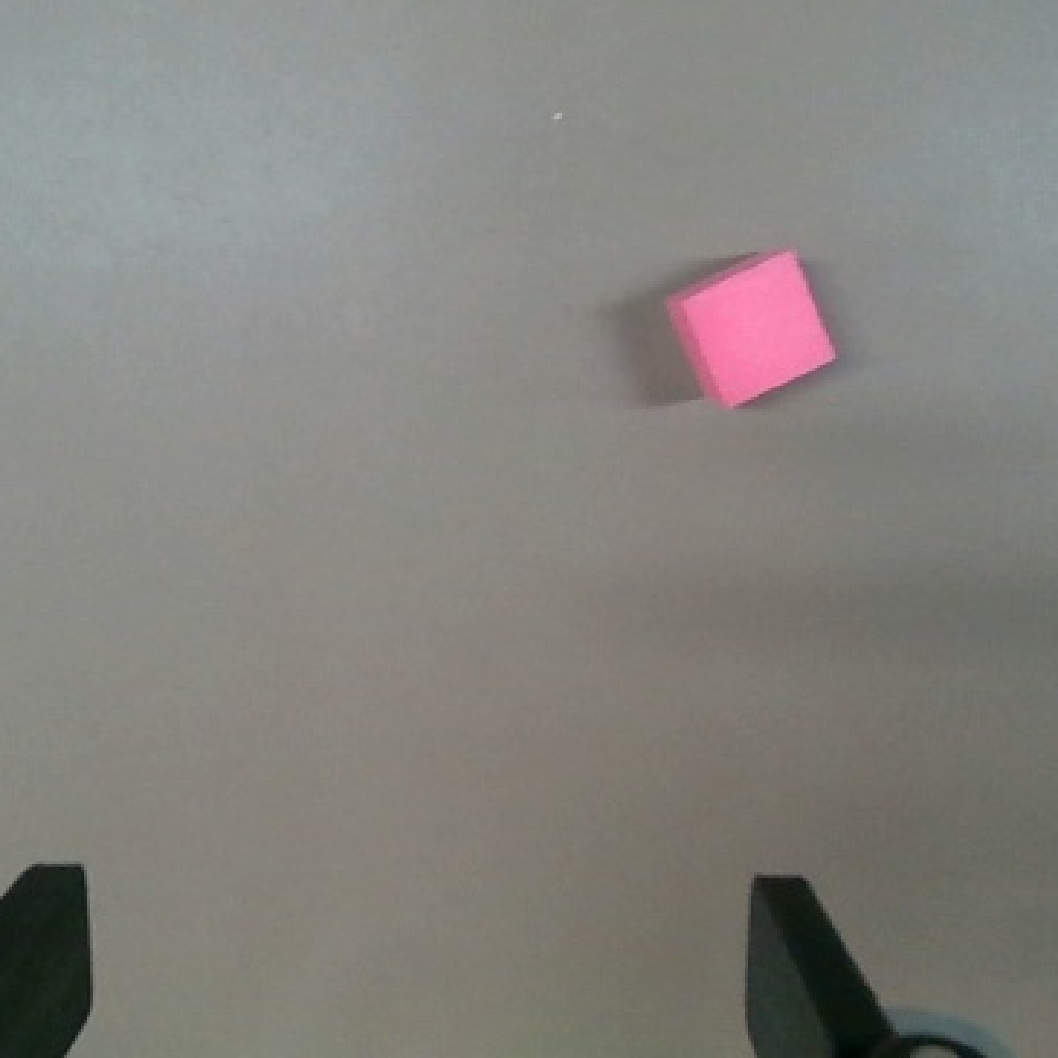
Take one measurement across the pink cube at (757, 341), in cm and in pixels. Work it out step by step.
Physical size ≈ 6.3 cm
Opposite edges: (726, 272), (779, 388)
Apparent size = √((779 − 726)² + (388 − 272)²) = 128 px
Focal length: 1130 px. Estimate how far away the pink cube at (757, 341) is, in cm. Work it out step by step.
Distance = focal length × physical size / apparent size = 1130 × 6.3 / 128 = 55.6 cm
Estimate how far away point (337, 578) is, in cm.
64.7
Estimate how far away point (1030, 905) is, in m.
0.68
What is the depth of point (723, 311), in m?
0.56
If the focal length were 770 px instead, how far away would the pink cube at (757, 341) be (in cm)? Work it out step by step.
Distance = focal length × physical size / apparent size = 770 × 6.3 / 128 = 37.9 cm
